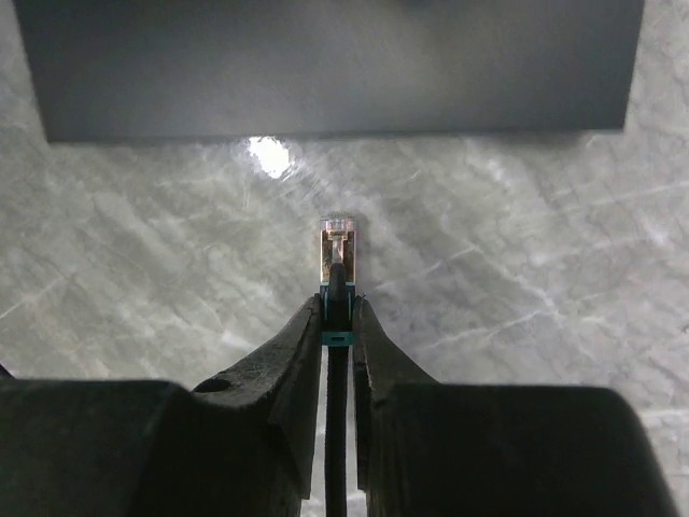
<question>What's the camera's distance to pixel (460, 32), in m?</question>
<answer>approx. 0.10m</answer>
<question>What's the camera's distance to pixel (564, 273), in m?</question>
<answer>approx. 0.15m</answer>
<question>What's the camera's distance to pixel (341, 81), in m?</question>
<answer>approx. 0.11m</answer>
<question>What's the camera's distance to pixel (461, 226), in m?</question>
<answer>approx. 0.14m</answer>
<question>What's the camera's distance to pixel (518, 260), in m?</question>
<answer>approx. 0.15m</answer>
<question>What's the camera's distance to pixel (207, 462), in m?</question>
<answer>approx. 0.04m</answer>
